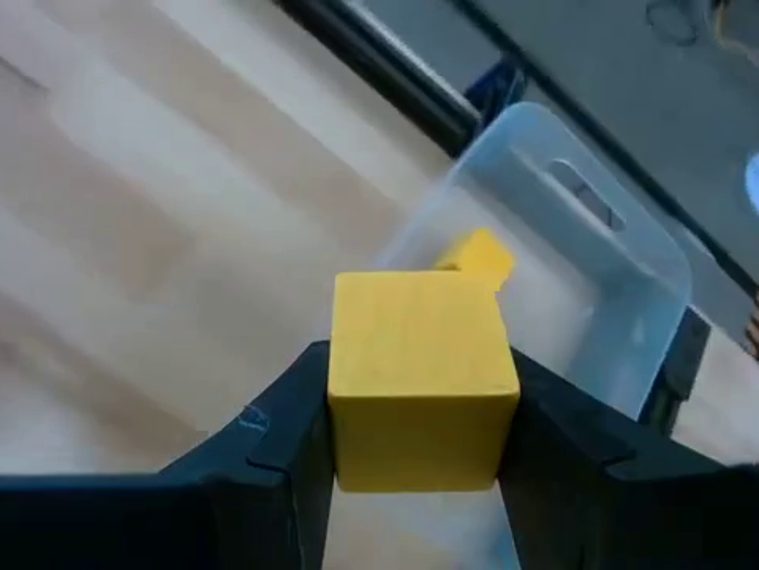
Input: What gripper opening do I need for the yellow block at column 424, row 388? Round it. Don't use digits.
Output: Three centimetres.
